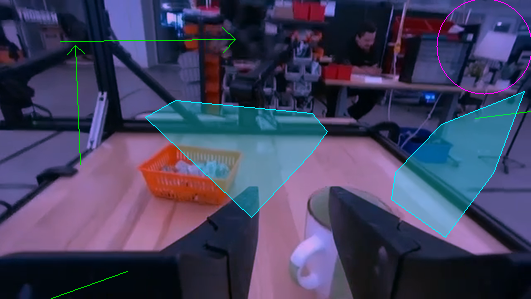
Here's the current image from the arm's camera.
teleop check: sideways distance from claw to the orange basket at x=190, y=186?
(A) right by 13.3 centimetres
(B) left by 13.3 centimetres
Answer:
B
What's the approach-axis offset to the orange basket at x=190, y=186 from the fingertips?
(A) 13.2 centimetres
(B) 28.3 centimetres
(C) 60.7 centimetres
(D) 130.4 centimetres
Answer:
B
